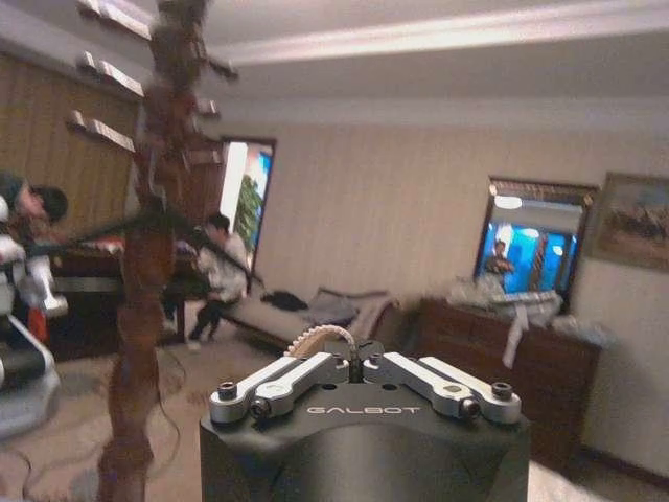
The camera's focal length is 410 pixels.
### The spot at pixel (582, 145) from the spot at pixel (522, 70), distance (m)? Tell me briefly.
Just about 0.78 m.

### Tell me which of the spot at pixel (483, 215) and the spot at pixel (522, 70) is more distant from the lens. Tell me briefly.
The spot at pixel (483, 215) is further away.

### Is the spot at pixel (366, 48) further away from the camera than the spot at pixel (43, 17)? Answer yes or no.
No.

